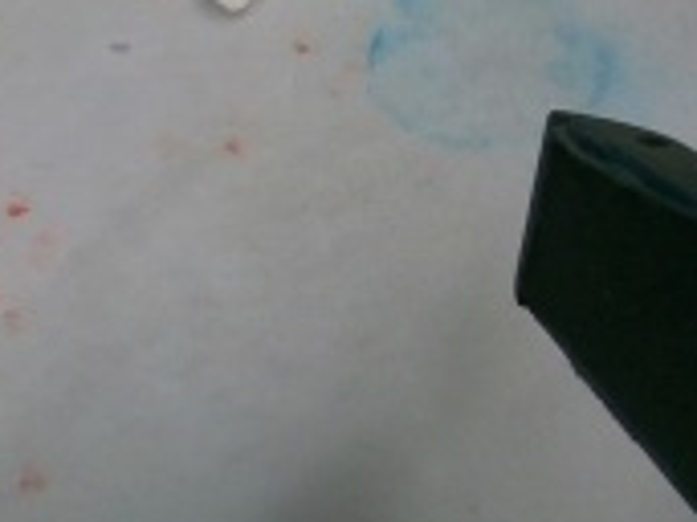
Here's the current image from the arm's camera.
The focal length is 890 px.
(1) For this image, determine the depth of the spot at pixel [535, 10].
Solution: Maybe 19.0 centimeters.
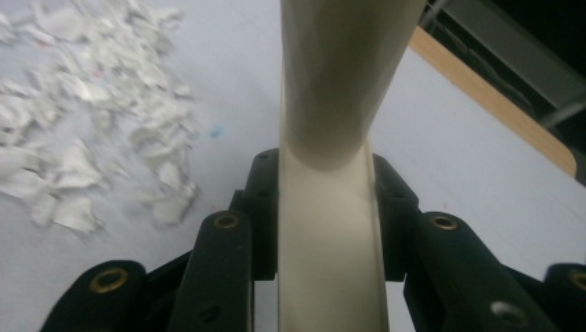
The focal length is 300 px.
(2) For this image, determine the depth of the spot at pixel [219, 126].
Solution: Maybe 23.2 centimeters.
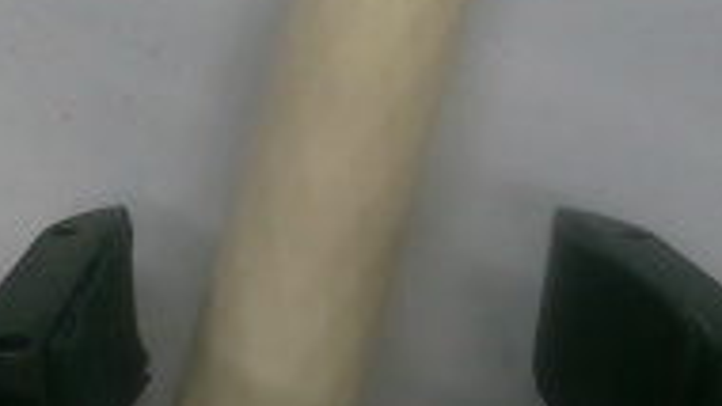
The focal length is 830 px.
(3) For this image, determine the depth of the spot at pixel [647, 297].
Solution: Maybe 7.8 centimeters.
